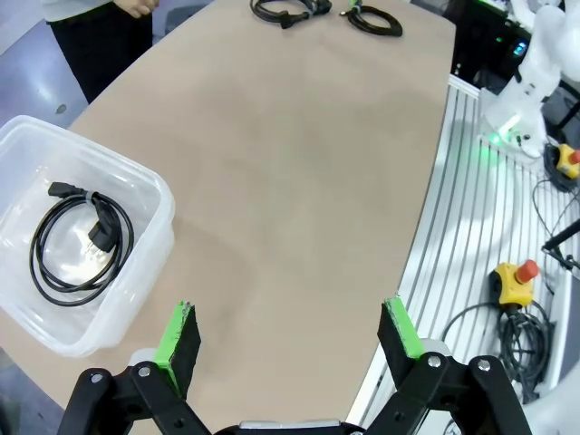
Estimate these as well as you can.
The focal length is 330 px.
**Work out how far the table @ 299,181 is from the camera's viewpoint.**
Maybe 18 inches.

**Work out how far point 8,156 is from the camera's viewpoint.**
Maybe 14 inches.

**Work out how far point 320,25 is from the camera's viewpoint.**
Maybe 26 inches.

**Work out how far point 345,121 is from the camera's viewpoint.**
Maybe 21 inches.

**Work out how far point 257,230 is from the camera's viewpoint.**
Maybe 17 inches.

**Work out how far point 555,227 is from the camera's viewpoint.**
Maybe 26 inches.

